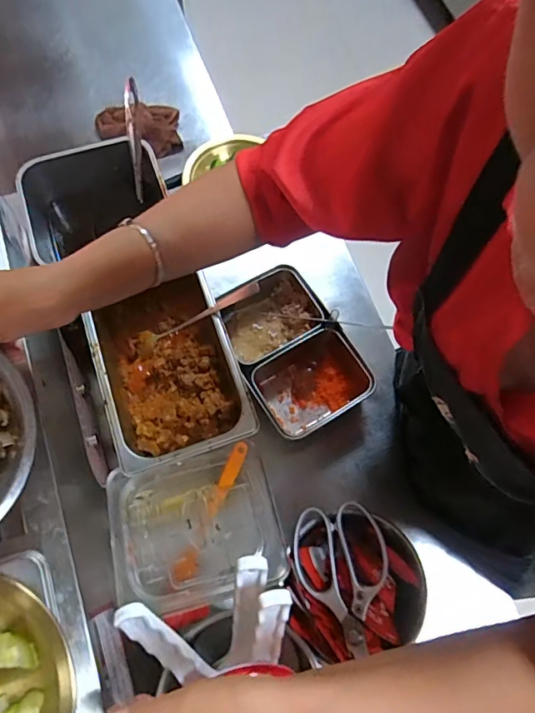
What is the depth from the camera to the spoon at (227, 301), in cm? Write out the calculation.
Edges: (136, 349), (259, 289)
True size across the view ≈ 17.2 cm
Size in the image = √((259 − 136)² + (349 − 289)²) = 137 px
Focal length ≈ 480 px
Depth = focal length × true size / size in the image = 480 × 17.2 / 137 = 60.3 cm
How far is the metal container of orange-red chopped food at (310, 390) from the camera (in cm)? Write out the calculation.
Edges: (264, 412), (359, 353)
True size across the view ≈ 14.9 cm
Size in the image = √((359 − 264)² + (412 − 353)²) = 112 px
Depth = focal length × true size / size in the image = 480 × 14.9 / 112 = 63.9 cm
